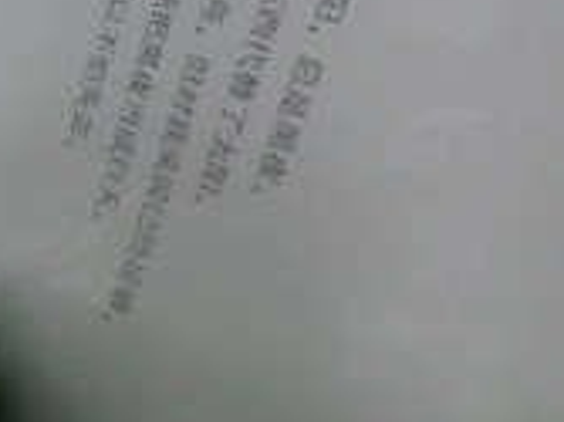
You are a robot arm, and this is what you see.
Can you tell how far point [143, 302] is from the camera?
It's 7.7 centimeters away.
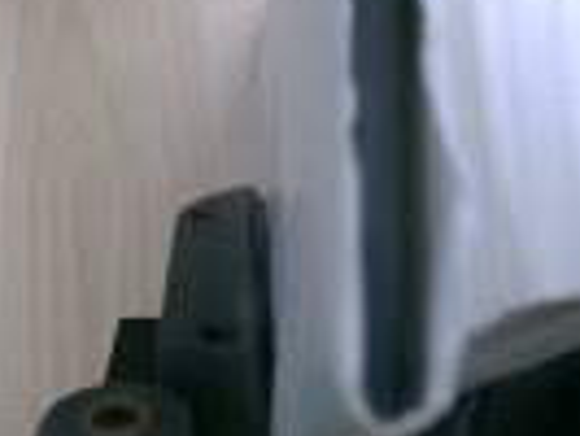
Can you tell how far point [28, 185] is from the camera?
It's 25.1 centimeters away.
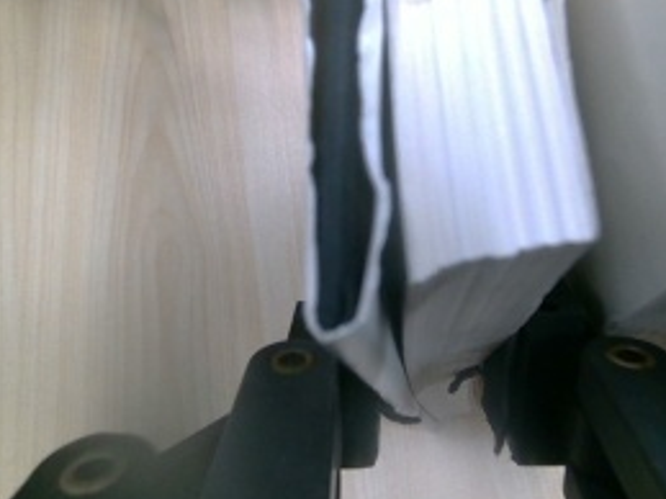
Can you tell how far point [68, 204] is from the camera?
It's 23.7 centimeters away.
